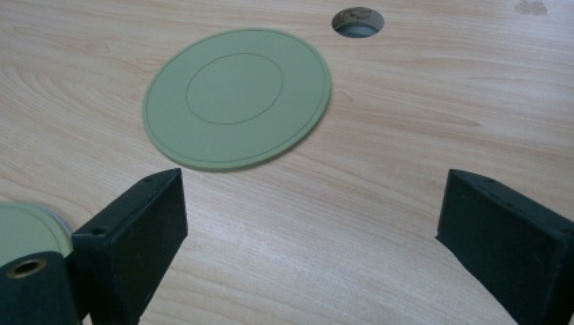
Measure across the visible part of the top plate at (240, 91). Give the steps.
True size ≈ 15.7 cm
Edge pixels: (146, 129), (326, 69)
Apparent size = √((326 - 146)² + (129 - 69)²) = 190 px
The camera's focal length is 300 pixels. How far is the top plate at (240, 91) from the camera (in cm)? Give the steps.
Distance from the camera = focal length · true size / apparent size = 300 · 15.7 / 190 = 24.8 cm
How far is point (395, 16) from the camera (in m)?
0.282
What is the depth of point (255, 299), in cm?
16.6
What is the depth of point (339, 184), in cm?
19.7
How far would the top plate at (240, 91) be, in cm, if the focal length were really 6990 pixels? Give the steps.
Distance from the camera = focal length · true size / apparent size = 6990 · 15.7 / 190 = 577.6 cm
